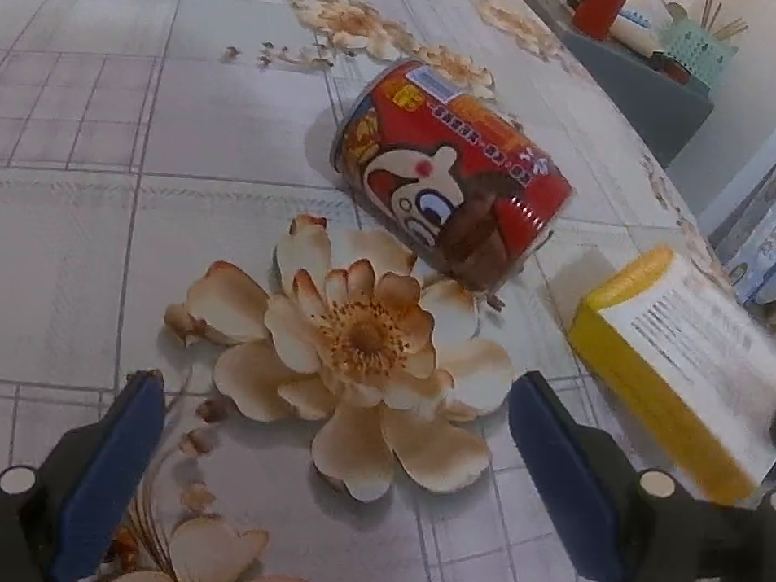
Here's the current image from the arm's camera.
Looking at the picture, what's the actual width of the red can @ 441,164 in meters? Leave out the unit.
Answer: 0.061
Okay, and how long is the red can @ 441,164 in meters? Leave out the unit.
Answer: 0.089
